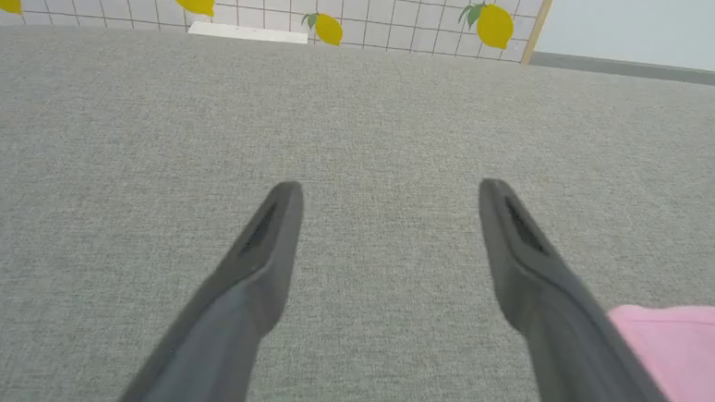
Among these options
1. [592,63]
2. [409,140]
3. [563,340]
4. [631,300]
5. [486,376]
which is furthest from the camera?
[592,63]

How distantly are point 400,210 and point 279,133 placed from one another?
0.090 metres

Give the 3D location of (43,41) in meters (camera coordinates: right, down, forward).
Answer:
(-0.240, -0.122, 0.341)

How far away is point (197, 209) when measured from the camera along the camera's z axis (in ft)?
0.740

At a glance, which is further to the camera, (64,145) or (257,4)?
(257,4)

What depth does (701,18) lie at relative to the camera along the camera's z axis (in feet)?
3.280

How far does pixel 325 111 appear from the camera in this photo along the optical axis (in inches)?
11.61

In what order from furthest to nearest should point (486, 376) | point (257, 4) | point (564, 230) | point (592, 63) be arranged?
point (592, 63) → point (257, 4) → point (564, 230) → point (486, 376)

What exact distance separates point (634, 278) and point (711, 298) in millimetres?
41

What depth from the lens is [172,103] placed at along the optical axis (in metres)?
0.286

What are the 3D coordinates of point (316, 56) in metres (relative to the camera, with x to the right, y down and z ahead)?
(-0.033, -0.114, 0.352)

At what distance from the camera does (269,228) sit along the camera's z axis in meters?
0.096

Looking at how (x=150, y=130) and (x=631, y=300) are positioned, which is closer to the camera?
(x=631, y=300)

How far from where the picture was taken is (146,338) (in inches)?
7.05

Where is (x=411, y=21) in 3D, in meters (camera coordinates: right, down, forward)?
(0.098, -0.332, 0.817)

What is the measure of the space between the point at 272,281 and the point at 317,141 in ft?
0.626

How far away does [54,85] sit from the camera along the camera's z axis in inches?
11.44

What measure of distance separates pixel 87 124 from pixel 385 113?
17.9 cm

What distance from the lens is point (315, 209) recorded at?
234 mm

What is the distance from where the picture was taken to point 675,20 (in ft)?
3.283

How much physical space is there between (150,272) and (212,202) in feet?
0.149

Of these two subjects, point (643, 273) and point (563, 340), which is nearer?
point (563, 340)

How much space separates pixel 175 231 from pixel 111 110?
11.2 cm
